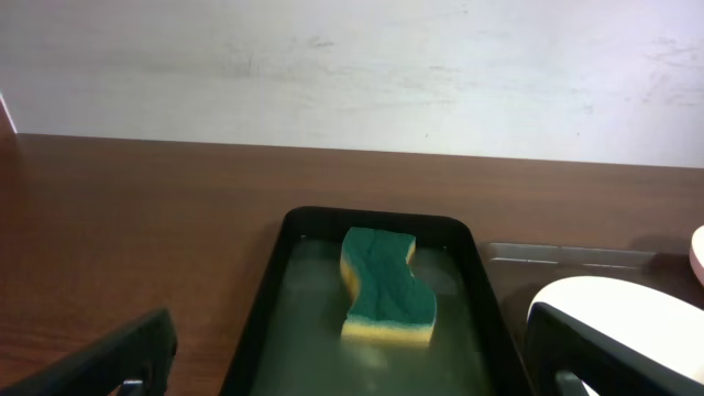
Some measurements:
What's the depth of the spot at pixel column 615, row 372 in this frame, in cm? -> 6.4 cm
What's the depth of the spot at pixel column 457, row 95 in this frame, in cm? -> 58.1 cm
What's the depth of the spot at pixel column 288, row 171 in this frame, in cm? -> 51.9 cm
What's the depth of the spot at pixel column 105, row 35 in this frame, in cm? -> 53.3 cm
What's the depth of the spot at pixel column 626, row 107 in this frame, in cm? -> 59.0 cm
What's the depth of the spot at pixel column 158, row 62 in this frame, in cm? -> 55.3 cm
